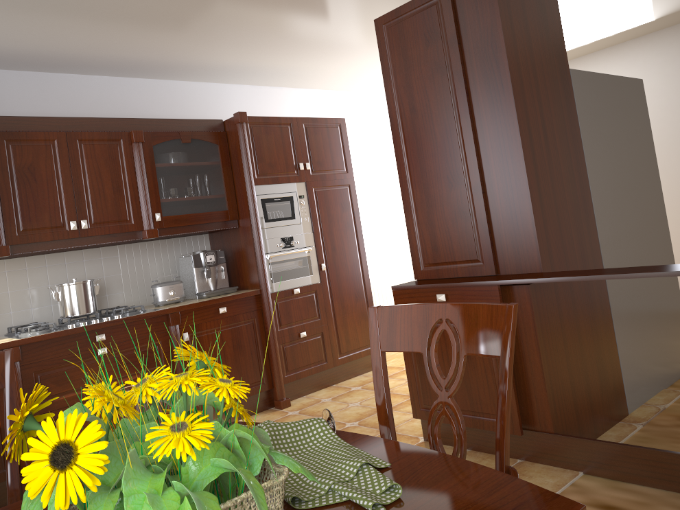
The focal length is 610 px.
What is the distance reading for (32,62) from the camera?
3693 mm

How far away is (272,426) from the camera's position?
1.00 m

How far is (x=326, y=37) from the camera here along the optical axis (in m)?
4.05

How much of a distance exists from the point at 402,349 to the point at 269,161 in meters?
3.32

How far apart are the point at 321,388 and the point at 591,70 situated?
390 cm

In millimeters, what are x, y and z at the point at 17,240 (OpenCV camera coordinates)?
(-1766, -80, 3321)

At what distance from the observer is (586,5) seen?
4.20 metres

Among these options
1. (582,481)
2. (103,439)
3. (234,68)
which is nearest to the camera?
(103,439)

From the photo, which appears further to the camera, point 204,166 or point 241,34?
point 204,166

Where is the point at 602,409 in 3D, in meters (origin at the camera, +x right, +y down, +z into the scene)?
(1.22, 0.72, 2.89)

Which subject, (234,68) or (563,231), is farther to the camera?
(234,68)

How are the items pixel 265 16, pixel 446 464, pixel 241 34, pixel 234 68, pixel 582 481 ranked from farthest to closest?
1. pixel 234 68
2. pixel 241 34
3. pixel 265 16
4. pixel 582 481
5. pixel 446 464

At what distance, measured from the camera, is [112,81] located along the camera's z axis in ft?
13.8

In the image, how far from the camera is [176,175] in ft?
13.0

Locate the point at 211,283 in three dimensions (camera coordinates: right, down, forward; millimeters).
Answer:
(-881, 191, 4189)

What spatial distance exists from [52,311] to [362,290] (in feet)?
7.28

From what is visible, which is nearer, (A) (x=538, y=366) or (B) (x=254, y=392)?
(A) (x=538, y=366)

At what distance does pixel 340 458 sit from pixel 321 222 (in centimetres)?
374

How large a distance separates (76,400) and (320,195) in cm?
218

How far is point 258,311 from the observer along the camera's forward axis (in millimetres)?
4175

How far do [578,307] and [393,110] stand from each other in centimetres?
133

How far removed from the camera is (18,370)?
3163mm

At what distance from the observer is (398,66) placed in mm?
3072
